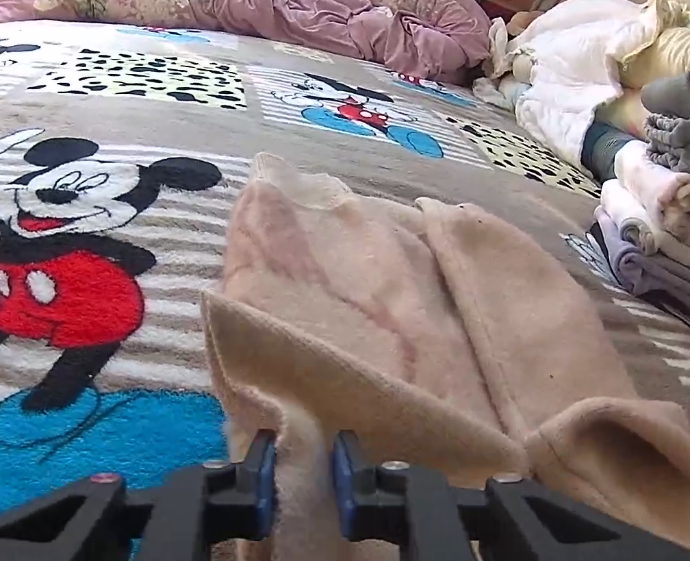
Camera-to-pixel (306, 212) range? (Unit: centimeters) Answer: 31.3 centimetres
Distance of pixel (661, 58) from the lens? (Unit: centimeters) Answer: 73.9 centimetres
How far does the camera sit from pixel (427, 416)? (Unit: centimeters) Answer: 16.5 centimetres
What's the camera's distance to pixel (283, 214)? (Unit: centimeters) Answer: 29.7 centimetres
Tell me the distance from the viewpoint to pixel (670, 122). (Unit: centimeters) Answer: 43.8 centimetres
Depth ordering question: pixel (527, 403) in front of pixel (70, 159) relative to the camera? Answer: yes
